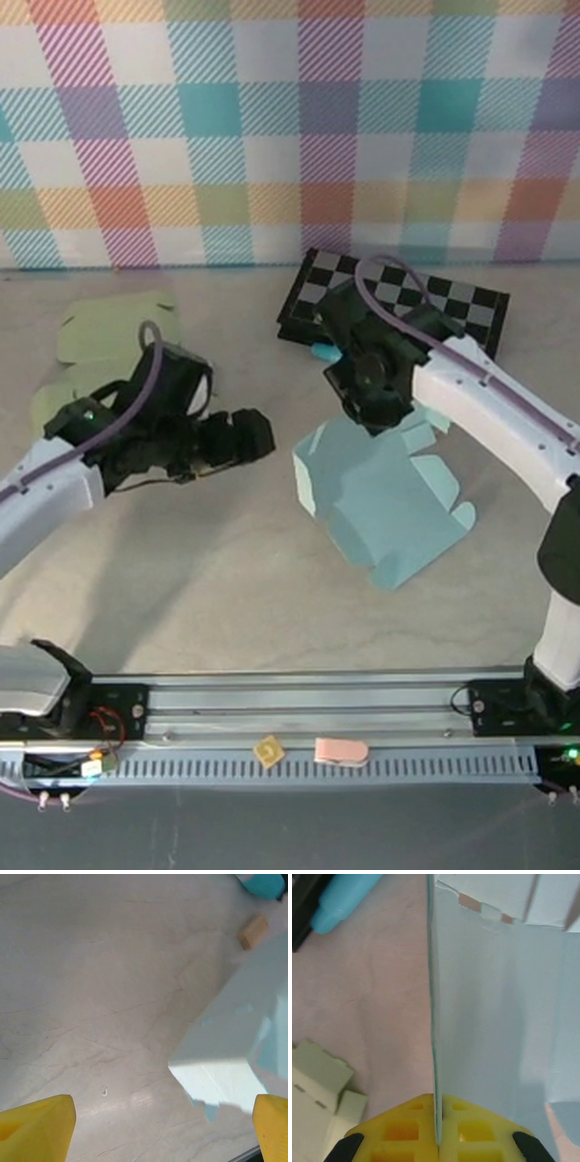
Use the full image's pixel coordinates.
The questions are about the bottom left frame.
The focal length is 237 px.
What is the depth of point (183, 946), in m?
0.314
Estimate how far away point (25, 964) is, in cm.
22.1
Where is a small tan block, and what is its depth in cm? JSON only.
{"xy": [253, 931], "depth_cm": 36.4}
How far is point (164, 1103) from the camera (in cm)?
31.1
